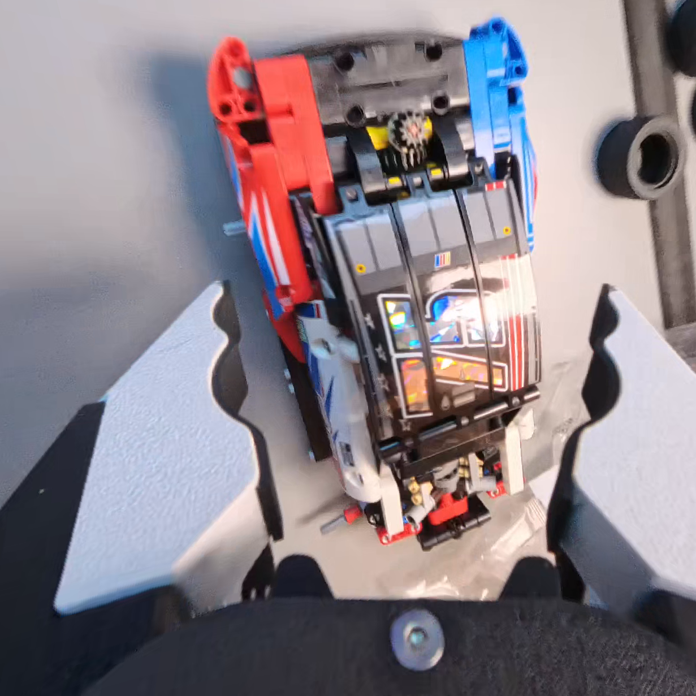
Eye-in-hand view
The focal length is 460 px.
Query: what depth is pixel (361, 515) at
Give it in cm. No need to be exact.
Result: 27 cm
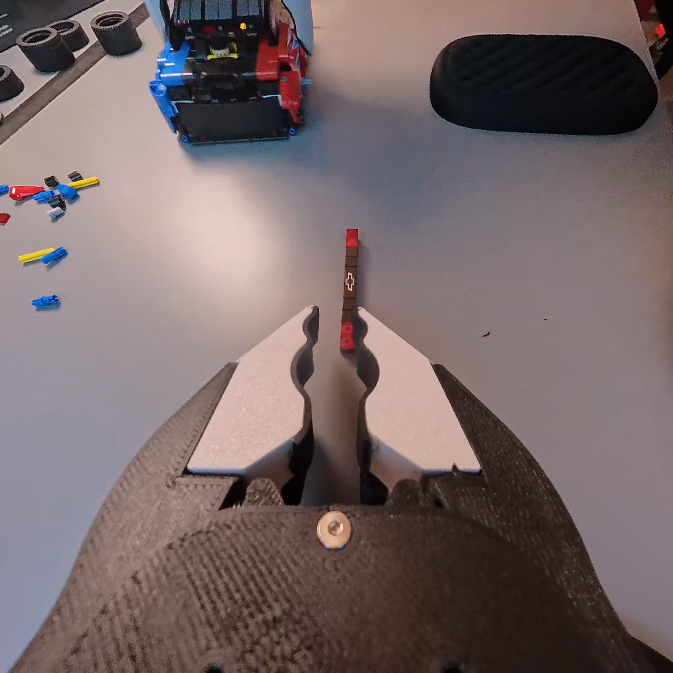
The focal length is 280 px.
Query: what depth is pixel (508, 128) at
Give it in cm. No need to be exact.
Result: 24 cm
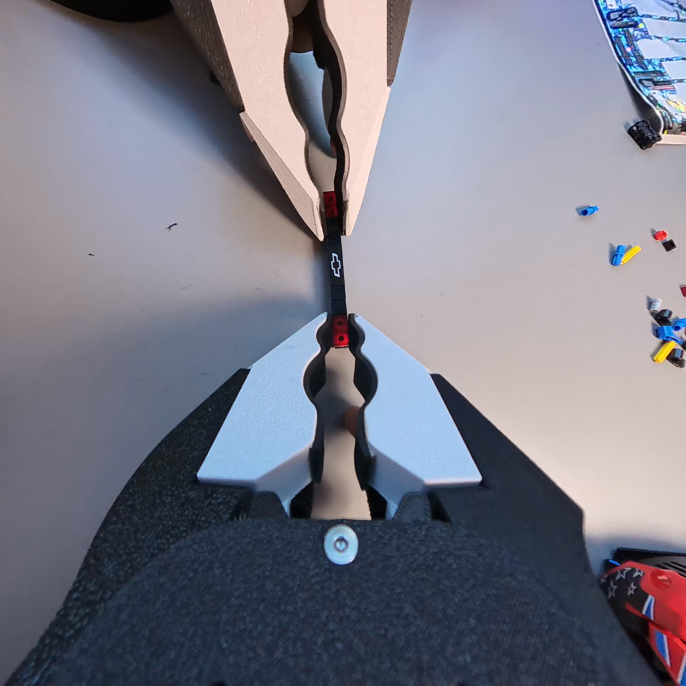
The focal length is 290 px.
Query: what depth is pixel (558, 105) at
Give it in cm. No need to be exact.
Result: 23 cm
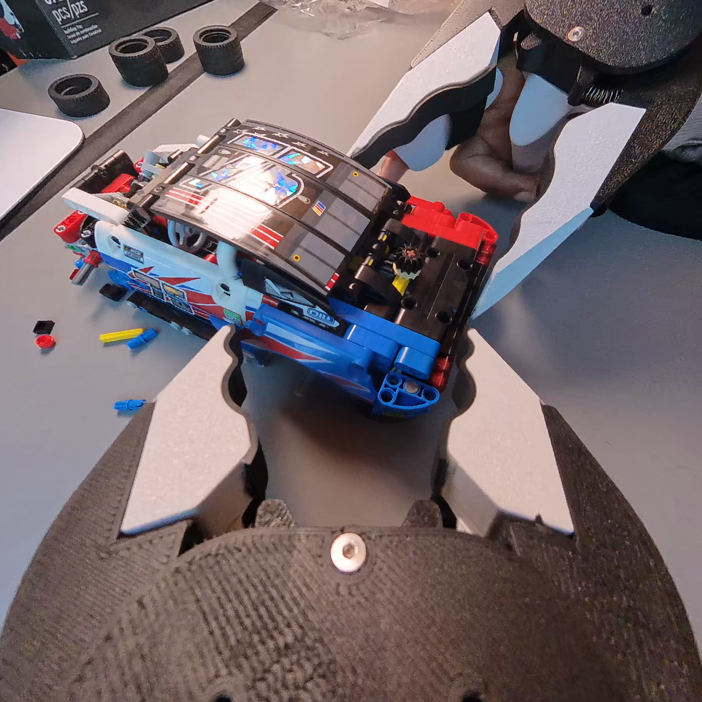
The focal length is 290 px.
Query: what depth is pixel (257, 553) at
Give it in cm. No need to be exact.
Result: 5 cm
